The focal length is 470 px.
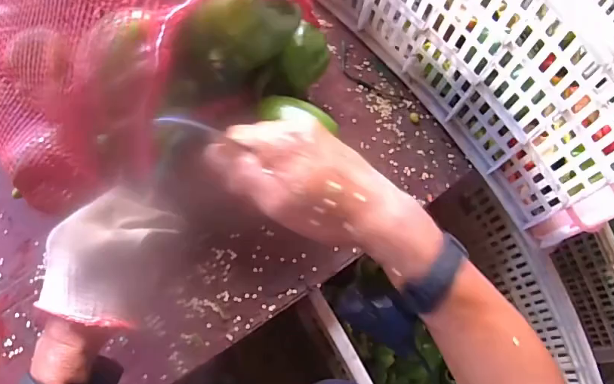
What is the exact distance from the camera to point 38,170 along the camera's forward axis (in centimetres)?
34.5

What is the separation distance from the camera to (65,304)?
0.291 m

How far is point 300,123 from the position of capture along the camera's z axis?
1.079 feet

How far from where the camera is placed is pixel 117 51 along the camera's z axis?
12.12 inches

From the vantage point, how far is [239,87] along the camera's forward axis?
19.50 inches

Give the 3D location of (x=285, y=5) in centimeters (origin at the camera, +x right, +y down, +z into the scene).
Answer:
(-1.0, -17.9, 42.5)

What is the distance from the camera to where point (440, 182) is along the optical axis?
0.553 m

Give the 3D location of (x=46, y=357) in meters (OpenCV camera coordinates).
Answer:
(-0.187, 0.119, 0.283)

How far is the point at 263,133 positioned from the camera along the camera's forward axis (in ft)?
1.051

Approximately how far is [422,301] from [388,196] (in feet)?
0.252

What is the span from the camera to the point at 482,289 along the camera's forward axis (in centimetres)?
31.9

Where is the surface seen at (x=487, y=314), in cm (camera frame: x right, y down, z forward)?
(13.7, 7.9, 31.5)

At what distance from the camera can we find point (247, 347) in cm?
71.8

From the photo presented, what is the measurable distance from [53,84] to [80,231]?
12.9 centimetres
